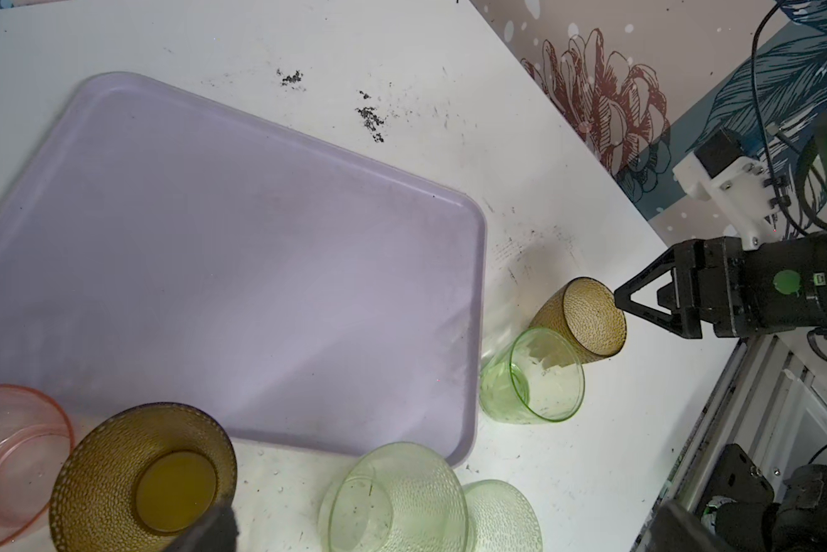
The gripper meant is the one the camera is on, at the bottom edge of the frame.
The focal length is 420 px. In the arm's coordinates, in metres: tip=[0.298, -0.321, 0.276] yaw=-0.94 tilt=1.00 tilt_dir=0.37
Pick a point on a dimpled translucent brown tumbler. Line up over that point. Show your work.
Dimpled translucent brown tumbler: at (580, 311)
Spot straight below the gripper: (328, 522)
Gap right in the picture: about 0.210 m
Gap up in the picture: about 0.156 m
Picture right, in the arm's axes = (cos(yaw), sin(yaw)) = (cos(-0.94), sin(-0.94)) = (0.590, -0.808)
Picture up, in the arm's axes = (-sin(yaw), cos(yaw)) = (0.808, 0.590)
Move = gap right * picture right + gap up * picture up = 0.210 * (0.590, -0.808) + 0.156 * (0.808, 0.590) = (0.250, -0.078) m
Goal = tip + move = (0.298, -0.321) + (0.250, -0.078) = (0.548, -0.399) m
Length of the move = sqrt(0.250^2 + (-0.078)^2) = 0.262 m
Already lined up (within 0.02 m)? 0.262 >= 0.02, so no
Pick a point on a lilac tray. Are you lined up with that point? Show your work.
Lilac tray: at (208, 262)
Spot straight below the gripper: (328, 522)
Gap right in the picture: about -0.102 m
Gap up in the picture: about 0.179 m
Picture right, in the arm's axes = (cos(yaw), sin(yaw)) = (cos(-0.94), sin(-0.94)) = (0.590, -0.808)
Picture up, in the arm's axes = (-sin(yaw), cos(yaw)) = (0.808, 0.590)
Move = gap right * picture right + gap up * picture up = -0.102 * (0.590, -0.808) + 0.179 * (0.808, 0.590) = (0.084, 0.188) m
Goal = tip + move = (0.298, -0.321) + (0.084, 0.188) = (0.382, -0.133) m
Length of the move = sqrt(0.084^2 + 0.188^2) = 0.206 m
Lined up (within 0.02 m)? 0.206 >= 0.02, so no
